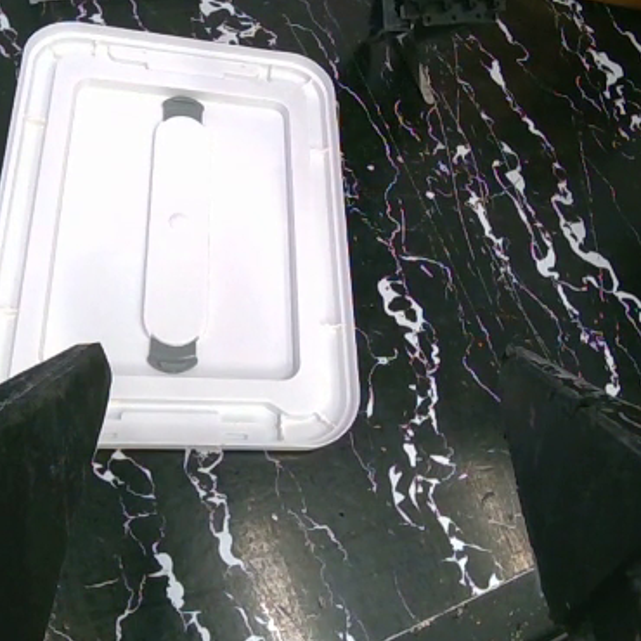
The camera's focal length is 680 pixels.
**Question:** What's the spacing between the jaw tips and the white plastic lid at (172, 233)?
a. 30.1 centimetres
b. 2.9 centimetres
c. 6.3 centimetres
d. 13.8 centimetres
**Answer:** a

